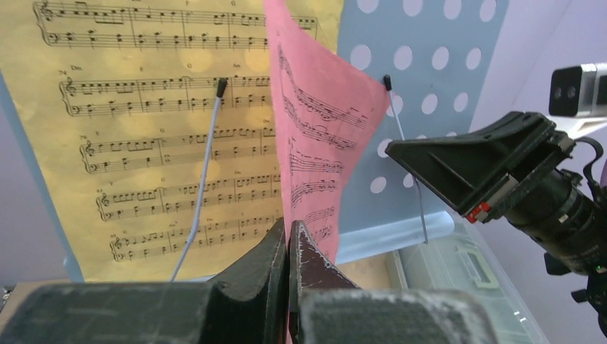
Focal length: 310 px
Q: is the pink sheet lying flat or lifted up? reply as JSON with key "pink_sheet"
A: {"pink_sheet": "lifted up"}
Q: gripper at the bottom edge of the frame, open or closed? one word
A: Closed
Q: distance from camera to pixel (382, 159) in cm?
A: 32.5 centimeters.
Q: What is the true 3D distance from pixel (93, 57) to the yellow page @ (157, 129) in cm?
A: 5.7 centimeters.
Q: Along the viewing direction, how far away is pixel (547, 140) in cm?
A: 24.3 centimeters.
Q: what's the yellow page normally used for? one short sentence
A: It's sheet music, used for reading notes while playing or singing.
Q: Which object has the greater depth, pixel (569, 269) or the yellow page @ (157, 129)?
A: Pixel (569, 269).
